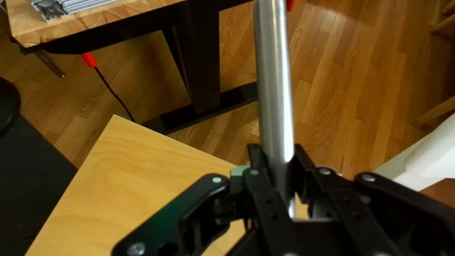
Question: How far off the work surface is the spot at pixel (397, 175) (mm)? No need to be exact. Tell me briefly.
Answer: It's 33 millimetres up.

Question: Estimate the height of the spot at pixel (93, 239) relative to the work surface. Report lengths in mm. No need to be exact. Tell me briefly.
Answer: It's 0 millimetres up.

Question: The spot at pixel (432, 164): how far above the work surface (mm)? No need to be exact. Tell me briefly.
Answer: It's 100 millimetres up.

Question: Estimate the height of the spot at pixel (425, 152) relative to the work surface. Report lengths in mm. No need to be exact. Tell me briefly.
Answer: Its height is 108 millimetres.

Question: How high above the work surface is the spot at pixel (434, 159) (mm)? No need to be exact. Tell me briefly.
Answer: It's 109 millimetres up.

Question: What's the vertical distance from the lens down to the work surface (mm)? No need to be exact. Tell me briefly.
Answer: The camera is at 319 millimetres.

